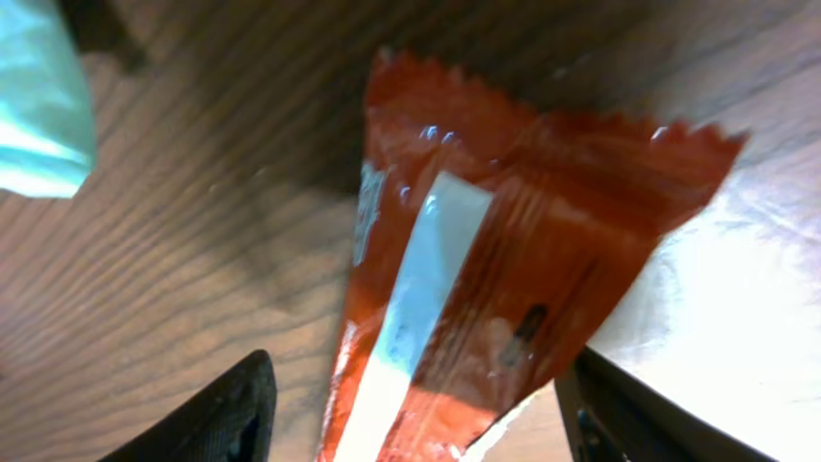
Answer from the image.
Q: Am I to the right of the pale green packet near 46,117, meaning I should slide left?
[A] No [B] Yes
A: [B] Yes
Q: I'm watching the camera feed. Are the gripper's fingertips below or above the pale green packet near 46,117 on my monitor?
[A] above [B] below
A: [B] below
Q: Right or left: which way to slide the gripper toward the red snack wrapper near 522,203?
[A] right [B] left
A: [A] right
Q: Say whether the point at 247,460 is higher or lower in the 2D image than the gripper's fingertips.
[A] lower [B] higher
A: [A] lower
